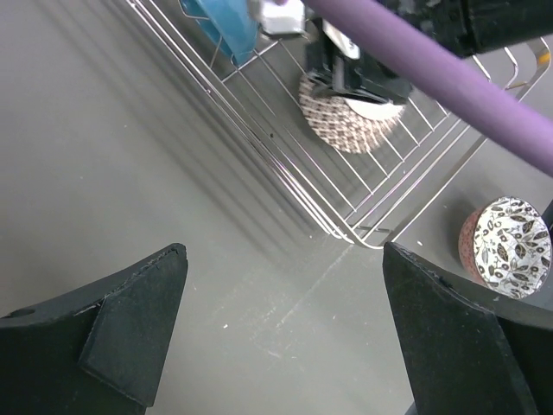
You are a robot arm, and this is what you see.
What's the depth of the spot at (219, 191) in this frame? 35.5 centimetres.
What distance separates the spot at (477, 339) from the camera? 7.5 centimetres.
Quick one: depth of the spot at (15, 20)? 32.0 centimetres.
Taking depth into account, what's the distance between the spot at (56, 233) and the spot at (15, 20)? 20.7 centimetres.
